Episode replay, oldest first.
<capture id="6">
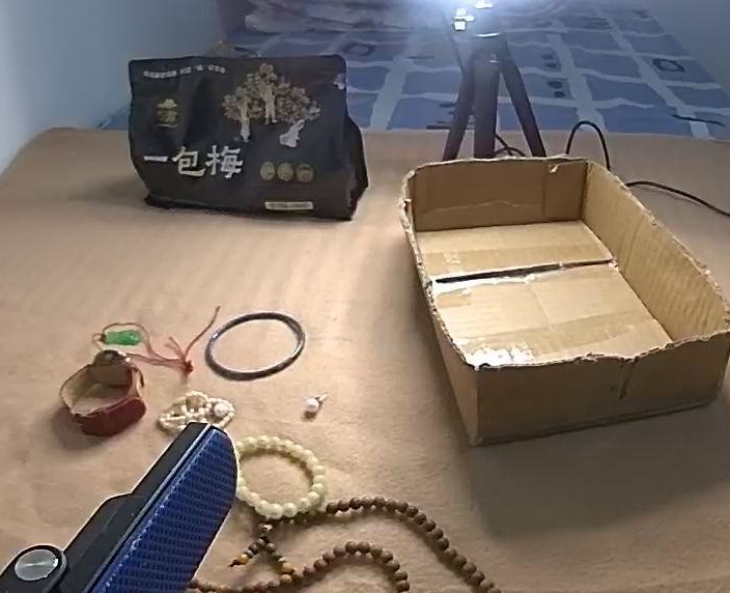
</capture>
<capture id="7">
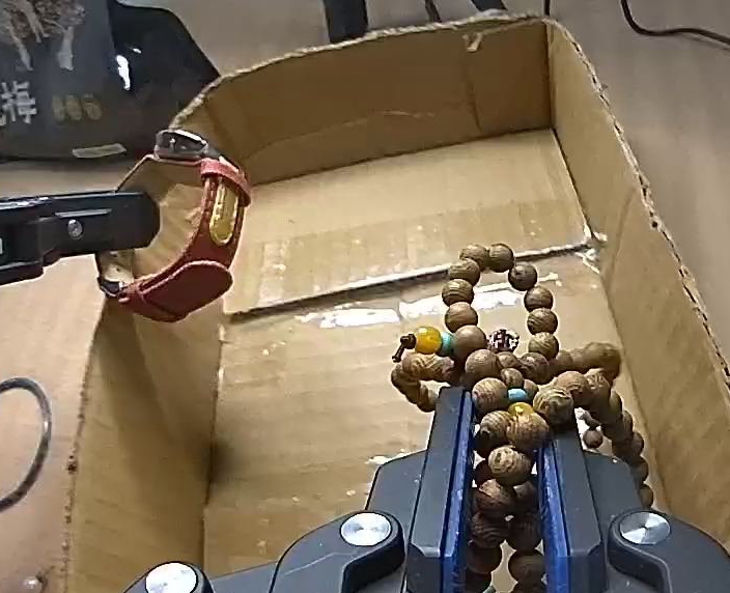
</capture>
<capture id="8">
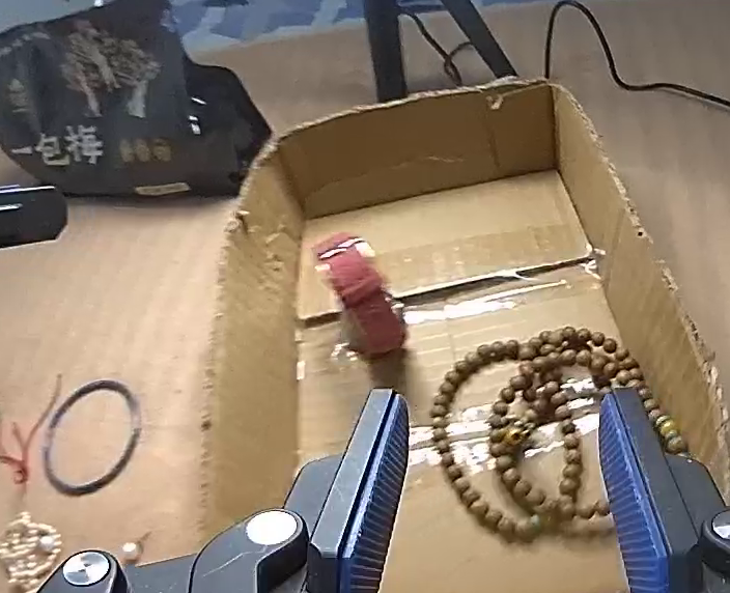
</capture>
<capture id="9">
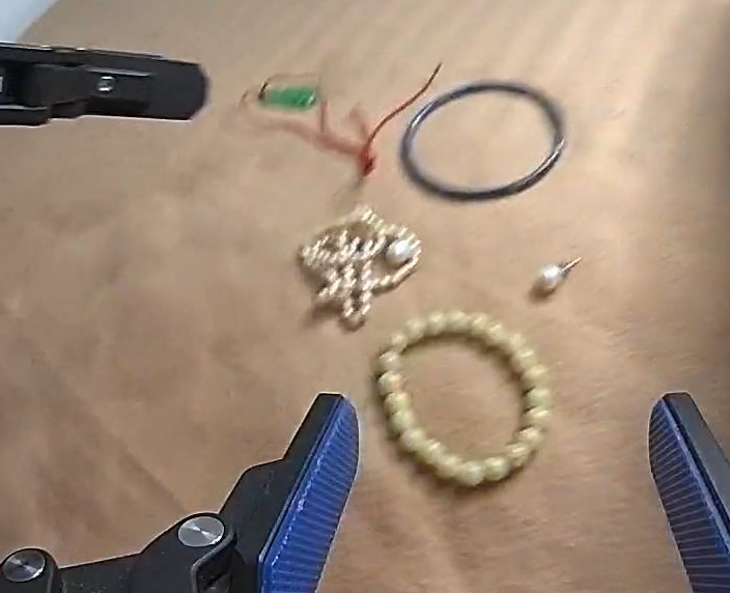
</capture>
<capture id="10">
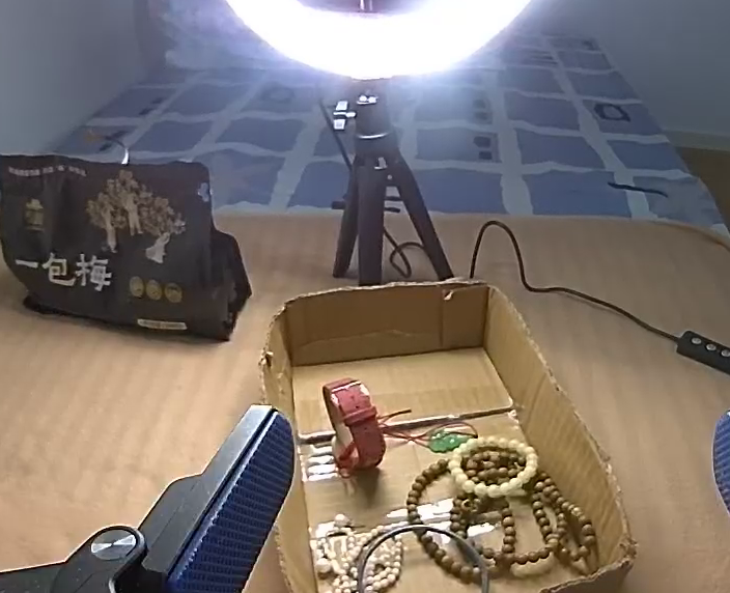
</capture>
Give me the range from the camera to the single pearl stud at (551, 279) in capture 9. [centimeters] 21.9 centimetres
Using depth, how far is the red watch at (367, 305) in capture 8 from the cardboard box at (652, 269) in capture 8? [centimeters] 11.4 centimetres
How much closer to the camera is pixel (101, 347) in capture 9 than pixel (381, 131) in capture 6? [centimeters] 47.3 centimetres
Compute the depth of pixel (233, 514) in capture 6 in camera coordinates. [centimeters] 32.9 centimetres
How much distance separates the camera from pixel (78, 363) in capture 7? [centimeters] 28.3 centimetres
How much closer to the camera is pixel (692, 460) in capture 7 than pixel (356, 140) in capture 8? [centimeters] 19.5 centimetres
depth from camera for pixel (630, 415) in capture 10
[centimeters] 42.8 centimetres
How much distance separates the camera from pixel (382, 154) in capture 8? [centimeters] 34.8 centimetres
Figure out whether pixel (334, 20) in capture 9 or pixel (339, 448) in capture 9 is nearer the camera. pixel (339, 448) in capture 9
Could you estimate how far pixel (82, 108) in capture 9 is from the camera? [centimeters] 16.5 centimetres
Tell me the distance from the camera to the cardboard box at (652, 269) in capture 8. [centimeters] 22.2 centimetres
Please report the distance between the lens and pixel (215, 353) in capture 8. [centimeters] 25.2 centimetres
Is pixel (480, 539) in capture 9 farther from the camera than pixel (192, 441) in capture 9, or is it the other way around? pixel (192, 441) in capture 9
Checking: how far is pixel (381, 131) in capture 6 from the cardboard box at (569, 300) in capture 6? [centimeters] 38.0 centimetres
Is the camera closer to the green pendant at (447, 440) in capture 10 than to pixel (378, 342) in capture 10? yes
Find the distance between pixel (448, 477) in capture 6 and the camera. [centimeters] 33.8 centimetres
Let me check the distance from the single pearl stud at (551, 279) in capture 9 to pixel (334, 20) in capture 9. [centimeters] 21.2 centimetres
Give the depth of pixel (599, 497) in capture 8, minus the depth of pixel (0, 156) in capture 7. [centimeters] -20.5 centimetres
